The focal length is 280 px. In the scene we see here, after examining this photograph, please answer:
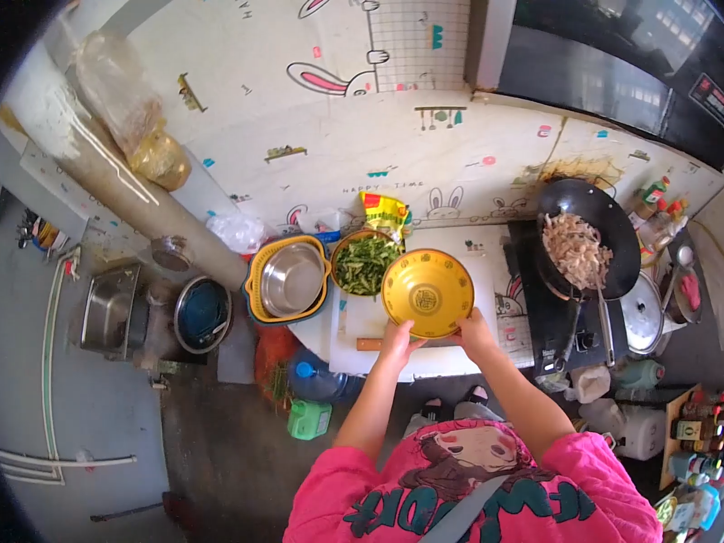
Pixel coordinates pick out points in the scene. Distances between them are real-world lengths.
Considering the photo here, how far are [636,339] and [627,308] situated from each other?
0.105m

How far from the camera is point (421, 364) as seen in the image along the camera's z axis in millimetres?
700

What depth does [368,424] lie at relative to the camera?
390 millimetres

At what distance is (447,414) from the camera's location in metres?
1.072

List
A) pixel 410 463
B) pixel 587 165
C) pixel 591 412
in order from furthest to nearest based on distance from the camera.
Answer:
pixel 591 412 → pixel 587 165 → pixel 410 463

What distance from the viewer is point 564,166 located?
520 millimetres

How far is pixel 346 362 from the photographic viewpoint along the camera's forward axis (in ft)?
2.212

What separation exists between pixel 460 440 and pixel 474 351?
15.4cm

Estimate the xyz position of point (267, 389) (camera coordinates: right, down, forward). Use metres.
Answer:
(-0.477, 0.574, 1.238)

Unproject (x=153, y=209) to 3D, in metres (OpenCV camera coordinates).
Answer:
(-0.408, -0.125, 0.420)

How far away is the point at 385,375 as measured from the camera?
0.437 metres

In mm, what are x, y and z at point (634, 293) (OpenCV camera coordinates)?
(877, 56, 578)

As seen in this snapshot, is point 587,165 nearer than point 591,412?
Yes

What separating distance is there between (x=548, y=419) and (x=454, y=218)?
0.608 metres

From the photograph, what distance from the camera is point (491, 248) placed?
761 mm

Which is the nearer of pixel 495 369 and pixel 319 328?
pixel 495 369

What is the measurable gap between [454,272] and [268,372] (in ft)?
3.499

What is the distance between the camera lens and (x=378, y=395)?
418mm

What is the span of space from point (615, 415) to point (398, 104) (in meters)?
1.449

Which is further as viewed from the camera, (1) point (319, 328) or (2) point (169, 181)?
(1) point (319, 328)

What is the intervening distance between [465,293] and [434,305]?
7.9 cm

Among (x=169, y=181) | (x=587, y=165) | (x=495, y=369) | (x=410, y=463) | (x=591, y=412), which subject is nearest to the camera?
(x=410, y=463)

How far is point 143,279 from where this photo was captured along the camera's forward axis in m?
1.027
